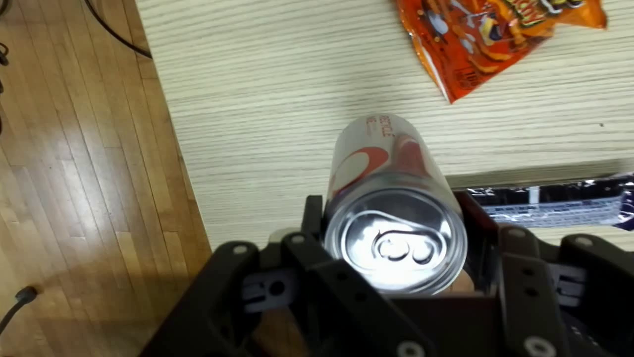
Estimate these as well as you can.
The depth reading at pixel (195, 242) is 127.2 centimetres.
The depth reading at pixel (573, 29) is 23.6 centimetres.
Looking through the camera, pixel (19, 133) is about 115.6 centimetres away.
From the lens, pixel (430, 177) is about 14.3 centimetres away.
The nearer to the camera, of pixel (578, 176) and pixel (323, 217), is pixel (323, 217).
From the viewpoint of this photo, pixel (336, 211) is 13.9 centimetres away.
